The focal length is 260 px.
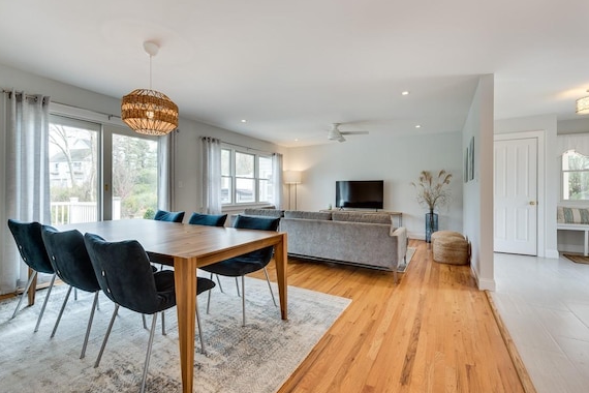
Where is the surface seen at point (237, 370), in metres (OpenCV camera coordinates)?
(-0.36, 1.08, 1.65)

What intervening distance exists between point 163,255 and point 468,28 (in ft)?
9.03

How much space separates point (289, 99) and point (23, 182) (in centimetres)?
328

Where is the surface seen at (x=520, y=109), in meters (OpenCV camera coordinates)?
(3.52, -1.36, 4.08)

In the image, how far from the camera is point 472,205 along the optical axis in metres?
3.64

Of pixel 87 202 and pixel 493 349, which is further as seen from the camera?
pixel 87 202

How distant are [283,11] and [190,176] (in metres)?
3.72

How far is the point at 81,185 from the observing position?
3492 mm

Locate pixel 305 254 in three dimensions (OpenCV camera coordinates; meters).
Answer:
(0.16, 0.85, 3.85)

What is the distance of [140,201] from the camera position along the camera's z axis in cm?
415

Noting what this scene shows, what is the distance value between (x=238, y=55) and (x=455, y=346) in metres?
3.03

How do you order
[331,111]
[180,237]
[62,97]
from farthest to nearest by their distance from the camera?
[331,111], [62,97], [180,237]

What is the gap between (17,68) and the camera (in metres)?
2.85

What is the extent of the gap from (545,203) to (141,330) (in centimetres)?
579

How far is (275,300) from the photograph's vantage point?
270 centimetres

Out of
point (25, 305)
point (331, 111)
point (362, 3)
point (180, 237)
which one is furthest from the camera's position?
point (331, 111)

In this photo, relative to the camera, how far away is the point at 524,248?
446 cm

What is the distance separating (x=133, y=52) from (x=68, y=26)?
47 centimetres

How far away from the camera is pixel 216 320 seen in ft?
7.55

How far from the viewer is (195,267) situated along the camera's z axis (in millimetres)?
1482

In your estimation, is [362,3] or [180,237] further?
[180,237]

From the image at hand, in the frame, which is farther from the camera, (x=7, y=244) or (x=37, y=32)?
(x=7, y=244)

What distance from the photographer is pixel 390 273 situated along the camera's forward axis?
3604 mm
